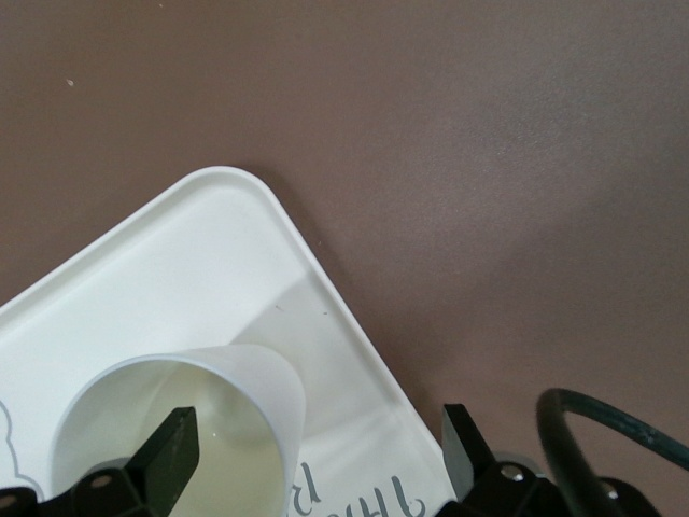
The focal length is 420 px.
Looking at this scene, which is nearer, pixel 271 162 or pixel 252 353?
pixel 252 353

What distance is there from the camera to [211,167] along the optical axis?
0.20m

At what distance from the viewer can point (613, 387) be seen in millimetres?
195

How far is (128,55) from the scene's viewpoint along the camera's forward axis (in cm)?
22.1

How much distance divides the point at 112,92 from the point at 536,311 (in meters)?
0.25

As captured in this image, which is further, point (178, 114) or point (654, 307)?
point (178, 114)

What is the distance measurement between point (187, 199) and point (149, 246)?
32 mm

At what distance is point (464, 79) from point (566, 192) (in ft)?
0.24

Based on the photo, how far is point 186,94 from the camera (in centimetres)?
21.8

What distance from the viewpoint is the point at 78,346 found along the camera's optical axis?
0.22m

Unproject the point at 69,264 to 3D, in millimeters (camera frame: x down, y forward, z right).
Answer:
(2, 208, -140)

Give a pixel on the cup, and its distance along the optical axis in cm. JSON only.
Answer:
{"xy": [253, 377], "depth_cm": 16.0}

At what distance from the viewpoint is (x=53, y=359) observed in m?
0.22

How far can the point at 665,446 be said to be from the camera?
0.18 meters

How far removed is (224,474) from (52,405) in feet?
0.34

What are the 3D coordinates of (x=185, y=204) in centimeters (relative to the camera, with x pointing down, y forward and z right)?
(-2.8, 21.1, -8.2)

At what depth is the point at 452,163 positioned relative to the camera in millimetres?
205
